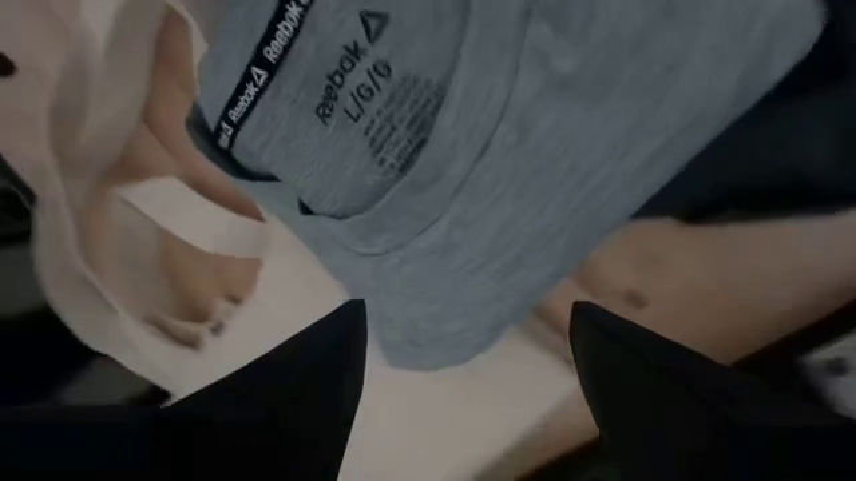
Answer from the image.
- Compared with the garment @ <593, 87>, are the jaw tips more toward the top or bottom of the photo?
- Bottom
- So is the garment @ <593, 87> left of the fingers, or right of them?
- Right
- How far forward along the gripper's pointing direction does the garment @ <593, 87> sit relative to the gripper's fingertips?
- Roughly 0.047 m
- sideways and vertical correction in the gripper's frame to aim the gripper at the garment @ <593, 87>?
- Right: 0.039 m, then up: 0.053 m
